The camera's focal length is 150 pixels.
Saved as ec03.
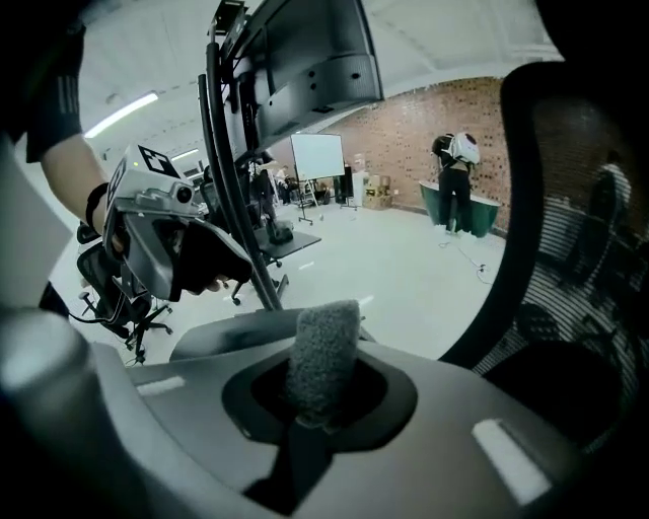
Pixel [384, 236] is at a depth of 2.09 m.
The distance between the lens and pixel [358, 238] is 2.13 m.
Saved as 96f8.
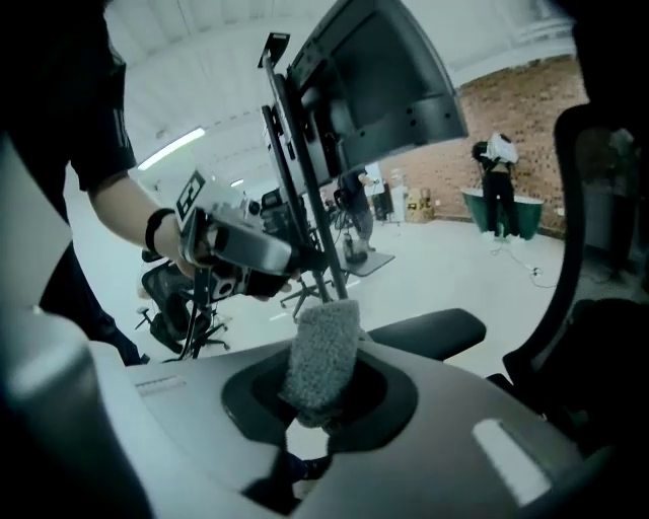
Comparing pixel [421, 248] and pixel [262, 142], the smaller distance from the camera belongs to pixel [421, 248].
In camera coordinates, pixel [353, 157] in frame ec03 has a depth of 3.76 m.
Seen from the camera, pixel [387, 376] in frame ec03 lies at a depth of 0.07 m.
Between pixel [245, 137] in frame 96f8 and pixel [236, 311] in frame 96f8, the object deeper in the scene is pixel [245, 137] in frame 96f8.
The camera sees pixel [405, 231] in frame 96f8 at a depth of 2.93 m.
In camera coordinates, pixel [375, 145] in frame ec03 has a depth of 3.03 m.
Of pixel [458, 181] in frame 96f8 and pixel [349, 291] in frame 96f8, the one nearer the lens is pixel [349, 291] in frame 96f8.
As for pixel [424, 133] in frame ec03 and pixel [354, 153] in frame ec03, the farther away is pixel [354, 153] in frame ec03.
